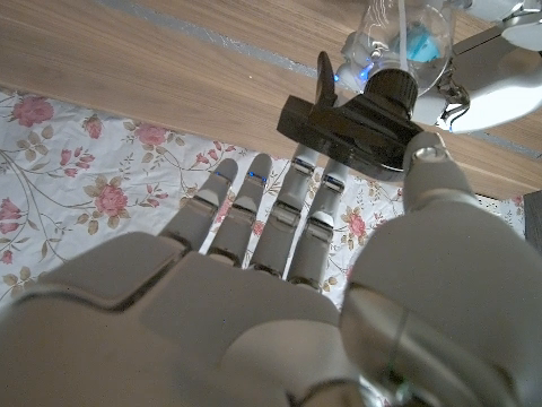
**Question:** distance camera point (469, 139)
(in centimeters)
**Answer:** 50.6

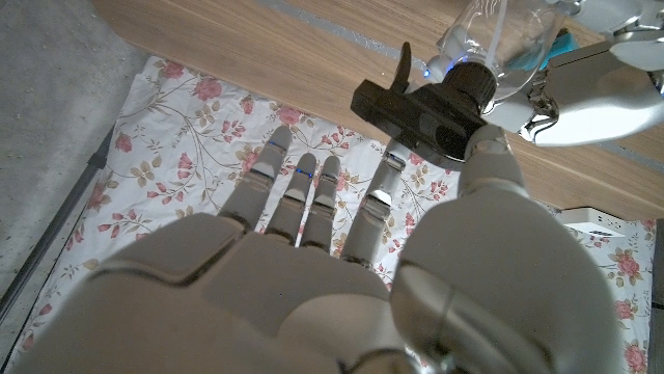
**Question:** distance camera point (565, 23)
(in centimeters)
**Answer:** 28.3

